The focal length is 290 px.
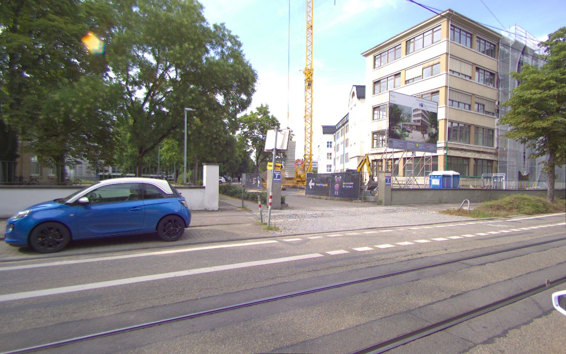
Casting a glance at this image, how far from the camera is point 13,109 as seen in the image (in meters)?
15.0

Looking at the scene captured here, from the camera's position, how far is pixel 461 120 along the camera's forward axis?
122 feet

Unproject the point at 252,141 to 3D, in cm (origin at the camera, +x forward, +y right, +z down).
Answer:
(4202, -470, -529)

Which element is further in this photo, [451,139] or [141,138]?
[451,139]

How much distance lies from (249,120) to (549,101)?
35.8m

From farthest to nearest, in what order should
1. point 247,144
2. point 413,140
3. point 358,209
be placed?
point 247,144, point 413,140, point 358,209

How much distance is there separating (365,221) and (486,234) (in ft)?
12.5

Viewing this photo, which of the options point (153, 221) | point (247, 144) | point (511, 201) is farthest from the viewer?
point (247, 144)

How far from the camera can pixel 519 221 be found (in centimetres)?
1137

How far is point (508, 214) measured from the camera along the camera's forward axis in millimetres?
14545

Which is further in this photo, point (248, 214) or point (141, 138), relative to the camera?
point (141, 138)

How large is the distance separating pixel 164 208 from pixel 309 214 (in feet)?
20.6

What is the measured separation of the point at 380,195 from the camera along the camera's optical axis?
1734 cm

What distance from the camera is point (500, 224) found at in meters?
10.7

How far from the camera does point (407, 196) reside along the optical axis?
730 inches

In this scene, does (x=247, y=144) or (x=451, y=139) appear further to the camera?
(x=247, y=144)

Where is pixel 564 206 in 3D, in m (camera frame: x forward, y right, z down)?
(18.71, 18.05, 1.72)

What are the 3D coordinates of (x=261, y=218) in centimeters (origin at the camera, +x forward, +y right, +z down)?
(1019, -83, 132)

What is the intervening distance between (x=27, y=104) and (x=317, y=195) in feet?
60.8

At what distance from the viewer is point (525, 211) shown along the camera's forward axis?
52.2 feet

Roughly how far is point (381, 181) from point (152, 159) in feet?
144

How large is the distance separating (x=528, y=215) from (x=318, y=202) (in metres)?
10.1

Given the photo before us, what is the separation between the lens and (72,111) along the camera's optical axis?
1420 cm
